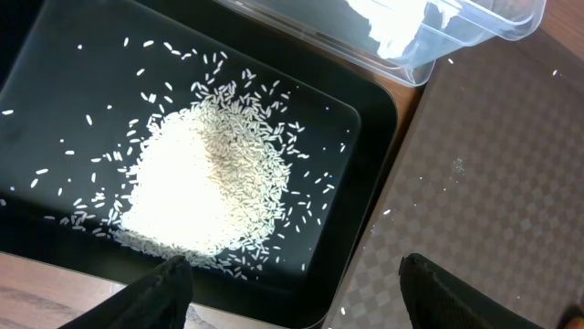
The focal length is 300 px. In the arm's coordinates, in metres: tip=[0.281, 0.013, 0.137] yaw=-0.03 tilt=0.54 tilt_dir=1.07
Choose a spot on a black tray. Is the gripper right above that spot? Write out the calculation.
Black tray: at (61, 80)
Where the gripper would land: (244, 210)
Error right in the picture: about -0.126 m
Error up in the picture: about 0.091 m
Picture right, in the arm's axes = (cos(yaw), sin(yaw)) = (cos(-0.03), sin(-0.03)) = (1.000, -0.030)
Picture up, in the arm's axes = (-sin(yaw), cos(yaw)) = (0.030, 1.000)
Move = error right * picture right + error up * picture up = -0.126 * (1.000, -0.030) + 0.091 * (0.030, 1.000) = (-0.123, 0.095) m
New position = tip + move = (0.281, 0.013) + (-0.123, 0.095) = (0.158, 0.108) m
Length of the move = sqrt((-0.123)^2 + 0.095^2) = 0.155 m
Lined up (within 0.02 m)? 0.155 >= 0.02, so no
